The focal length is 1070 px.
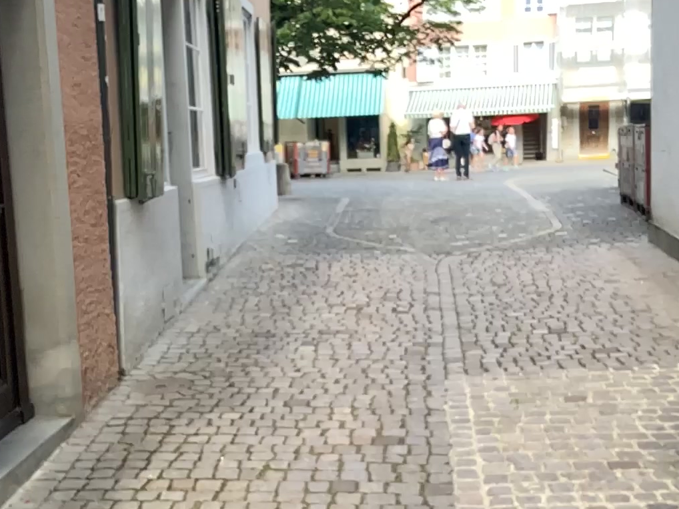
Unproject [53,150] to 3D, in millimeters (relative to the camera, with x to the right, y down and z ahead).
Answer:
(-1173, -425, 4399)

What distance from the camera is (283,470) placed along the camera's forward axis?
3.92 metres

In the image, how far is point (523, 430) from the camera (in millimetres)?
4255

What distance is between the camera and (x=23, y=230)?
426 centimetres

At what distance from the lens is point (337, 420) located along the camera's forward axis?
450 centimetres

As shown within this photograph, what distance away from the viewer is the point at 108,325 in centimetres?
496

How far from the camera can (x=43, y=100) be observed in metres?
4.35

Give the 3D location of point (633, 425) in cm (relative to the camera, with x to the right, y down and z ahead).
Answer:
(116, 68, 423)

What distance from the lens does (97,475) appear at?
388cm

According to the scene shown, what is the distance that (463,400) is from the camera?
4.71m

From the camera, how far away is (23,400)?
427cm
